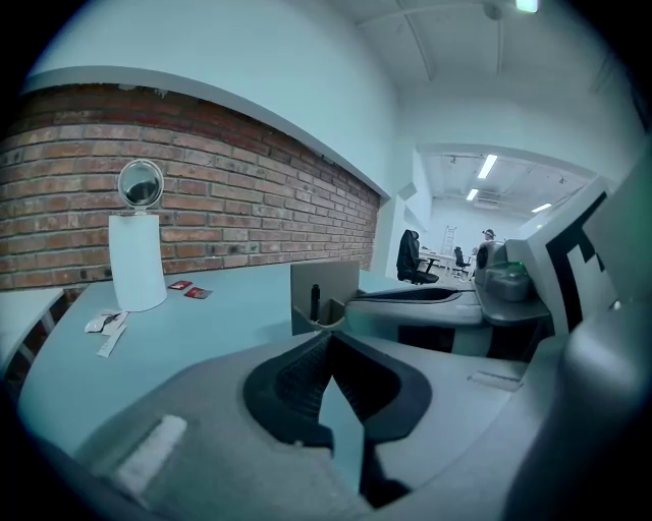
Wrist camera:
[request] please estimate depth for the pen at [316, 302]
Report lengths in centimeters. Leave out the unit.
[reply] 18
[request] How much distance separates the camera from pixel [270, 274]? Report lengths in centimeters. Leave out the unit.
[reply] 61
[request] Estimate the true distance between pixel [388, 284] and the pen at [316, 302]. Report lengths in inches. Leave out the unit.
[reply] 23
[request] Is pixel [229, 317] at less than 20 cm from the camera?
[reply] nope
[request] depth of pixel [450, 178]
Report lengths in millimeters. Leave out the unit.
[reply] 3416
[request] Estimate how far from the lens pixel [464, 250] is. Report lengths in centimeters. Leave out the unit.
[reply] 425
